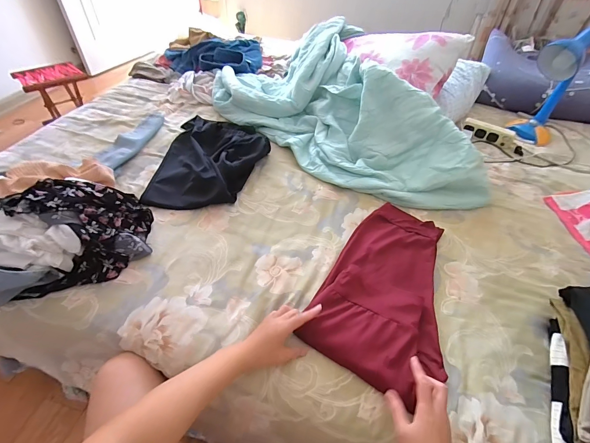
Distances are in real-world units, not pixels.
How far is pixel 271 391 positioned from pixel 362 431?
16.0 cm

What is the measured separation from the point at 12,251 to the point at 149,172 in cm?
38.4

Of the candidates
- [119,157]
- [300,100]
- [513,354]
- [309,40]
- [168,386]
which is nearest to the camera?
[168,386]

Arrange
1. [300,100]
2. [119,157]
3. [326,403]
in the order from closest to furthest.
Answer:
[326,403] < [119,157] < [300,100]

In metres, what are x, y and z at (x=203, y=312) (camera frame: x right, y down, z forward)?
(-0.182, 0.180, 0.608)

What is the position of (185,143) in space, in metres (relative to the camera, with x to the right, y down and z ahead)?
(-0.346, -0.248, 0.975)

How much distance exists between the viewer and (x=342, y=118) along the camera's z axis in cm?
101.3

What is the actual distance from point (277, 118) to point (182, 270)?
64.7cm

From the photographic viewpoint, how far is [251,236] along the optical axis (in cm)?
75.8

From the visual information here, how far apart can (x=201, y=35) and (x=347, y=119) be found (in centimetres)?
104.0

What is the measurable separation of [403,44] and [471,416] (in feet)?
3.700

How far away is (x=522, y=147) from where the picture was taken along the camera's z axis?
109.2 centimetres

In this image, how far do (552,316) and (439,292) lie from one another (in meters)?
0.219

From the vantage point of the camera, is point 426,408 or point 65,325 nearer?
point 426,408

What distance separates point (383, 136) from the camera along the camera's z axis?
915mm

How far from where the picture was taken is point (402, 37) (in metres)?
1.161

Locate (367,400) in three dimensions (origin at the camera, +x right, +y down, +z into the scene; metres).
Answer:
(0.121, 0.299, 0.518)

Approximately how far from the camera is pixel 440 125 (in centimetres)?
91.4

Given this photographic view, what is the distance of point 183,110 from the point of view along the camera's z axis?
3.848 feet

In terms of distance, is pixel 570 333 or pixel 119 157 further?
pixel 119 157

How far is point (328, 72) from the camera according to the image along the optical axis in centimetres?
108.1

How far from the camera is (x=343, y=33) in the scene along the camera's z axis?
1.307 metres

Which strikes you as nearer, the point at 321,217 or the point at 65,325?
the point at 65,325
